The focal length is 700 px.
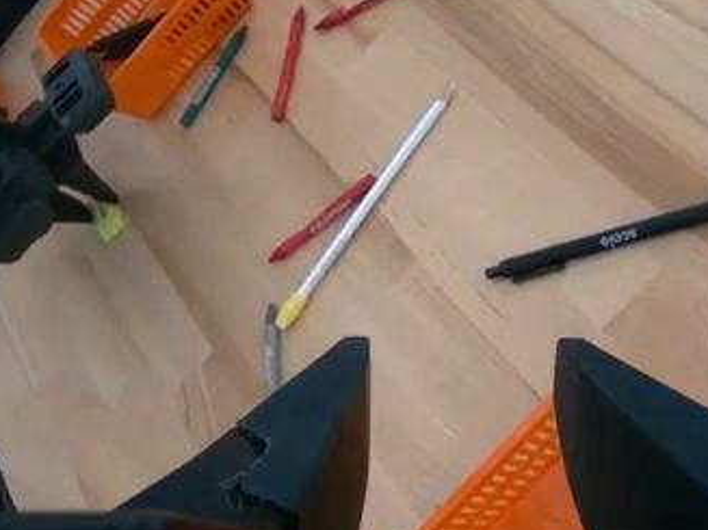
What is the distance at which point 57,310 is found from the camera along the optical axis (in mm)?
550

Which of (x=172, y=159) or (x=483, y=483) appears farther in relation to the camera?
(x=172, y=159)

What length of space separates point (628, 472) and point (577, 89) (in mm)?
350

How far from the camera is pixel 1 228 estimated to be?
0.42m

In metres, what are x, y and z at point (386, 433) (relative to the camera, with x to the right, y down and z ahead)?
(0.019, 0.095, 0.397)

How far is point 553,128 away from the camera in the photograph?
0.39 m

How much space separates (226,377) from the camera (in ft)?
1.51

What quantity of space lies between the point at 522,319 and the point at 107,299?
0.31 meters

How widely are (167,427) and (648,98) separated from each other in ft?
1.18

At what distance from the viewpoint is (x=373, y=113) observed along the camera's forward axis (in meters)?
0.45

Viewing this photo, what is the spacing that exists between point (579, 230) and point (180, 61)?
321mm

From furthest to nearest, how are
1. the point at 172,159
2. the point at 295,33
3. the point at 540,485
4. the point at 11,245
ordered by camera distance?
the point at 172,159, the point at 295,33, the point at 11,245, the point at 540,485

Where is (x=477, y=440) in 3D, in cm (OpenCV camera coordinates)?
(6.6, 9.3, 37.1)

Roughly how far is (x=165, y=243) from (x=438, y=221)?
0.21m

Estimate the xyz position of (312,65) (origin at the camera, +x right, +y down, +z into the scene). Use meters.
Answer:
(-0.028, -0.139, 0.488)

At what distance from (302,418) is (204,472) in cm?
1.4

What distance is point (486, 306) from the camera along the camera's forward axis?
0.39 m

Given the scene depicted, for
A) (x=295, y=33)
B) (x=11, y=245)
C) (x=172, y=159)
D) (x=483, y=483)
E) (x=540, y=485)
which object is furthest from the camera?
(x=172, y=159)

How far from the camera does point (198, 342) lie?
47.7 centimetres

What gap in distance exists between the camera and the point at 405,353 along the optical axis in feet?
1.32

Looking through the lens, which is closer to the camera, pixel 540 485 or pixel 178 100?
pixel 540 485

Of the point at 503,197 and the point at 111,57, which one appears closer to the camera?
the point at 503,197

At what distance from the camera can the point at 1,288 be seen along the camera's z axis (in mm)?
589
